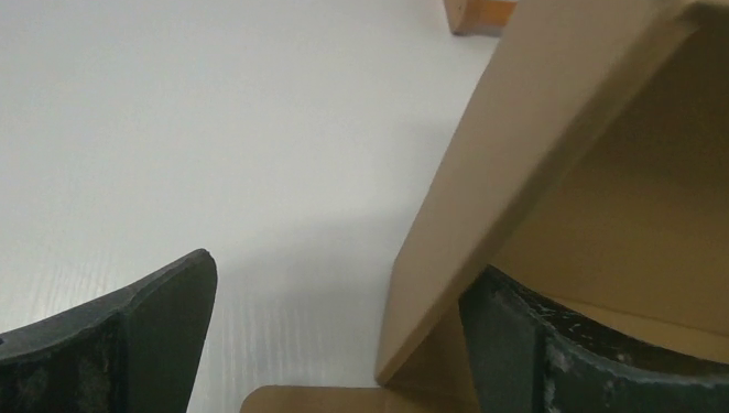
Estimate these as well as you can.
which one is more distant the spot at (524, 194) or the spot at (208, 144)
The spot at (208, 144)
Quick one: how much further out is the spot at (177, 202) than the spot at (33, 305)? In centimeters, please.
Approx. 3.8cm
Along the viewing direction, how far away is the spot at (456, 209)? In centimeters, please.
Approx. 12.9cm
camera to the spot at (607, 398) distance pls
In centimeters, please.
Approx. 6.3cm
How far away does the spot at (354, 21) sit from the point where this was shot? In centimeters, please.
Approx. 33.3cm
How much distance lies between the spot at (607, 398) and the spot at (456, 209), point to point? In centimeters, please.
Approx. 7.0cm
Tell me how far it is between the spot at (177, 202) and the spot at (33, 305). In centimeters, please.
Approx. 7.5cm
